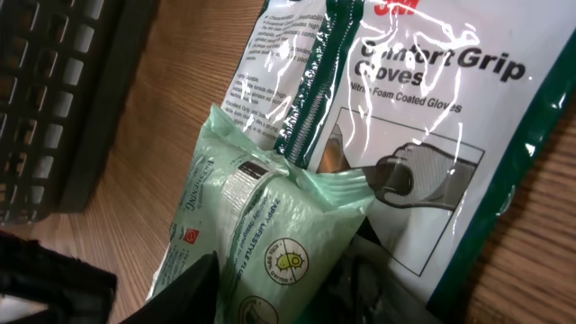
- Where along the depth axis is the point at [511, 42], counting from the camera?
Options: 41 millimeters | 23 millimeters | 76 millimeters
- 76 millimeters
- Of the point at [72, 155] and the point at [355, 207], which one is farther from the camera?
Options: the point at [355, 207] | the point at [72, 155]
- the point at [72, 155]
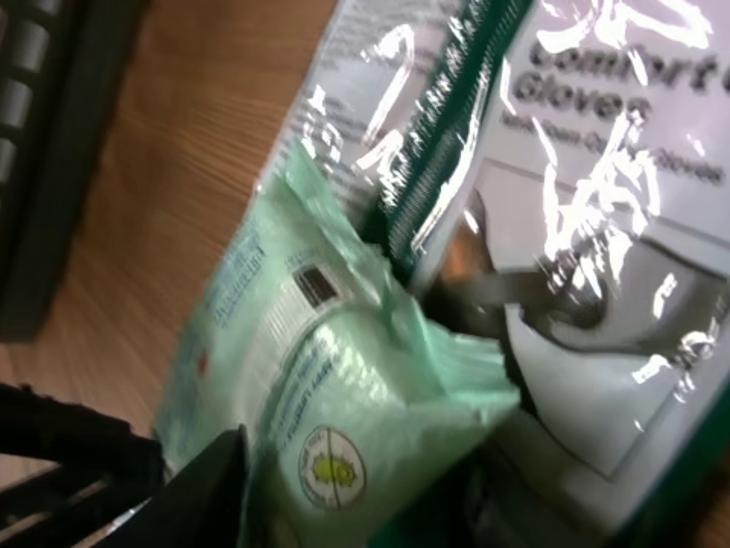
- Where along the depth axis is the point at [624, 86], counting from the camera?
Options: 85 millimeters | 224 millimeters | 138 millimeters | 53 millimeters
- 85 millimeters
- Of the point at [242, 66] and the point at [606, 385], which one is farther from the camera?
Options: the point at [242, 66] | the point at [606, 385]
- the point at [242, 66]
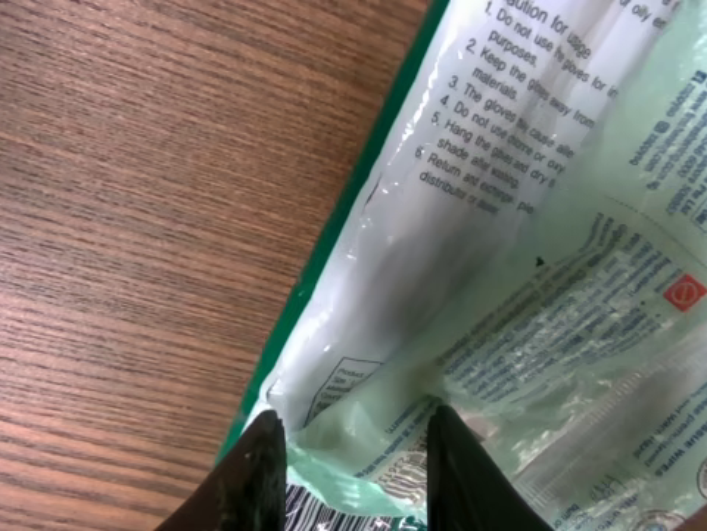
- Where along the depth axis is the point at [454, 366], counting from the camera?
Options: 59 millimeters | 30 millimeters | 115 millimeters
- 115 millimeters
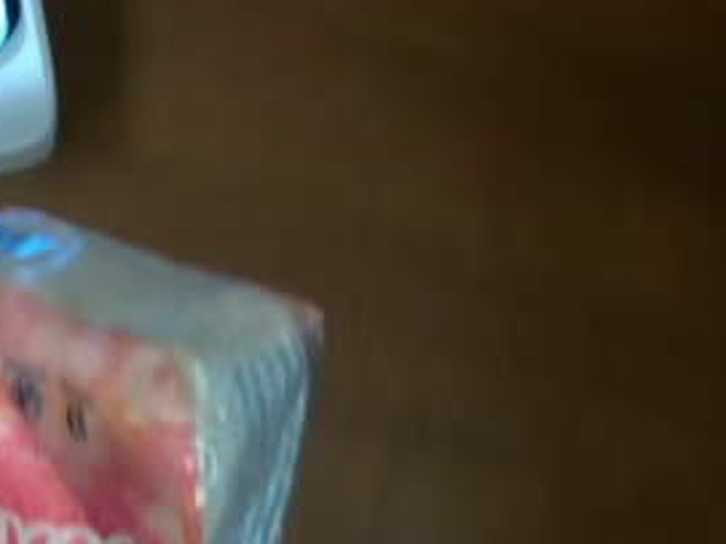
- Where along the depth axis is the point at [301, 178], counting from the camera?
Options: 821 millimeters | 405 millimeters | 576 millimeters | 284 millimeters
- 405 millimeters
